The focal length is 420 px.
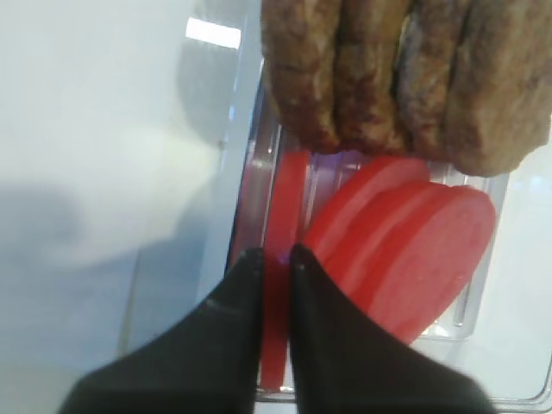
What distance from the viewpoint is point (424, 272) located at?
17.0 cm

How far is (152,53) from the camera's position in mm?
170

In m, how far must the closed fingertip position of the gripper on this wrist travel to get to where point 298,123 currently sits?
0.048

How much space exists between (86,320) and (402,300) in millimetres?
132

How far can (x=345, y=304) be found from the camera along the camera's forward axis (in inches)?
3.38

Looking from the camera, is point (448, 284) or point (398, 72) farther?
point (448, 284)

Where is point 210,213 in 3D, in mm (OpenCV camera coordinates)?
(-30, 9, 184)

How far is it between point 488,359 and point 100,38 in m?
0.242

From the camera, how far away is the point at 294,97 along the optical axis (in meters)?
0.120

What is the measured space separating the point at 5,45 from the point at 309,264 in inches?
5.66

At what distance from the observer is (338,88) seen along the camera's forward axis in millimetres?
133

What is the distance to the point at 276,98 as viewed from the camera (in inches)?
4.77

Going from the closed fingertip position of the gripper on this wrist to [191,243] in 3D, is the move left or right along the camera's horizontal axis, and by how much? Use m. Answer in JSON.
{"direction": "left", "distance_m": 0.037}

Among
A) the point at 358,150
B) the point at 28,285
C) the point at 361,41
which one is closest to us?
the point at 361,41

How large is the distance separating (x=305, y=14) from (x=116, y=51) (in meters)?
0.093

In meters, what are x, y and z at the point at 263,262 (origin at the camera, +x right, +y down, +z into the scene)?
(-0.004, 0.018, 0.109)

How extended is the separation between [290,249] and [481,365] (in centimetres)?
16.7

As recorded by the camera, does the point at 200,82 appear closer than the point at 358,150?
No

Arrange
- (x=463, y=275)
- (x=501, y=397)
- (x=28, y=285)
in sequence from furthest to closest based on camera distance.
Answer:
(x=501, y=397) → (x=463, y=275) → (x=28, y=285)

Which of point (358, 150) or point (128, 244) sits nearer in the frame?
point (358, 150)

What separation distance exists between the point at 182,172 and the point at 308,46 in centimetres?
8.9

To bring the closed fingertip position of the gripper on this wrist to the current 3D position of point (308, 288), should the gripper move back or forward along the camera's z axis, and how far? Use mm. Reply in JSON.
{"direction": "back", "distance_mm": 30}

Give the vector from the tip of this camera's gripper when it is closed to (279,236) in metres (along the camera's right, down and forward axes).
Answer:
(0.001, -0.013, 0.000)

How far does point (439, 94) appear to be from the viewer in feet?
0.446

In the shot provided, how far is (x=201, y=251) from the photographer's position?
18.6 centimetres

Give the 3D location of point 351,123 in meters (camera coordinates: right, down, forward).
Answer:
(0.024, -0.023, 0.139)

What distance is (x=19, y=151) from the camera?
0.546 ft
